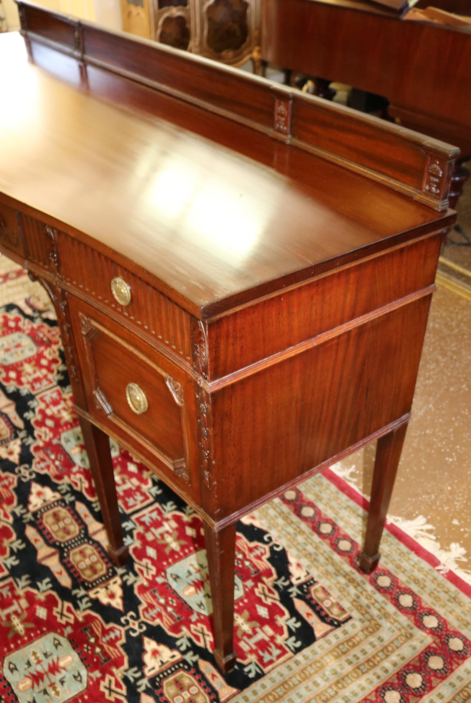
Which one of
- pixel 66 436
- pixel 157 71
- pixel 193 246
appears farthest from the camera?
pixel 66 436

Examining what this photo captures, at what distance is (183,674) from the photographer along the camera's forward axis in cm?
175

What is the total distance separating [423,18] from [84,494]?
7.87 feet

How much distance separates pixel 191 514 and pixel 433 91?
1988 millimetres

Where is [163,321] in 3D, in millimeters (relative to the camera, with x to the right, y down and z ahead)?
(-131, -55, 1248)

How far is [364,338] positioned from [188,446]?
429mm

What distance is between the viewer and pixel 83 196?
1.42 meters

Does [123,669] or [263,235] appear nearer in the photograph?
[263,235]

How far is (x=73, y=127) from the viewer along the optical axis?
179 cm

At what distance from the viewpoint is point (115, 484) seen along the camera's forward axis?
1995 mm

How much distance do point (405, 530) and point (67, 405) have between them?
133 cm

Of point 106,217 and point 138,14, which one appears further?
point 138,14

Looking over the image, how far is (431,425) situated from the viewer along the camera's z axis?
253cm

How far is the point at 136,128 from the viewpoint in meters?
1.79

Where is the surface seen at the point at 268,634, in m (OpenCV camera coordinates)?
(0.09, 0.75, 1.83)

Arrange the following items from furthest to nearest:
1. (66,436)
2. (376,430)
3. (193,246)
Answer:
1. (66,436)
2. (376,430)
3. (193,246)

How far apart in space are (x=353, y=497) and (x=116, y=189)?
1.30 meters

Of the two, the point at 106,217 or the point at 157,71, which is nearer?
the point at 106,217

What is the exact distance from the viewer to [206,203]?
4.57 feet

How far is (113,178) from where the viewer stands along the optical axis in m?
1.51

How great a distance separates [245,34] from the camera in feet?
17.3

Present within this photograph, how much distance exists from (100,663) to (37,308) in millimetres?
1805

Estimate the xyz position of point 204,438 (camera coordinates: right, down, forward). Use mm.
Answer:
(-57, 161, 1278)
